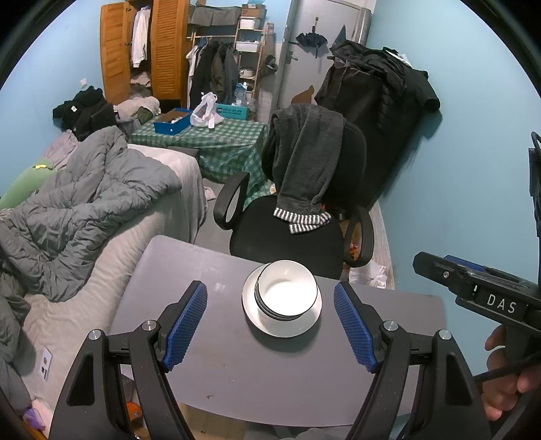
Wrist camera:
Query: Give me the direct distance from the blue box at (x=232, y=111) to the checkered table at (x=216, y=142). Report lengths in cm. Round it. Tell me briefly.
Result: About 56 centimeters apart.
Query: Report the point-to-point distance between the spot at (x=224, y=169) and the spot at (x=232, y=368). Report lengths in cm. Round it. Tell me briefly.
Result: approx 143 centimeters
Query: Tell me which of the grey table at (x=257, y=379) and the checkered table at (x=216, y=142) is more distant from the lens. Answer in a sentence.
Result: The checkered table, it's more distant.
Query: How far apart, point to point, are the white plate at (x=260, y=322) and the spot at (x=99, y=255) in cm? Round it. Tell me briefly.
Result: Straight line: 77 centimeters.
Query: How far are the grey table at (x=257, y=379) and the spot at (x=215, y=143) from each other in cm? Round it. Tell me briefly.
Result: Estimated: 148 centimeters.
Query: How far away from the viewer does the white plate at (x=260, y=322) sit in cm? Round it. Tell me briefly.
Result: About 37 centimeters.
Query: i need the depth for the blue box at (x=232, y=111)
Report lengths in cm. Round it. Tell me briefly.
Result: 171 centimeters, roughly.
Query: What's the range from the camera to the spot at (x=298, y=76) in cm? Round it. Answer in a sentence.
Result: The camera is 220 centimeters from the spot at (x=298, y=76).
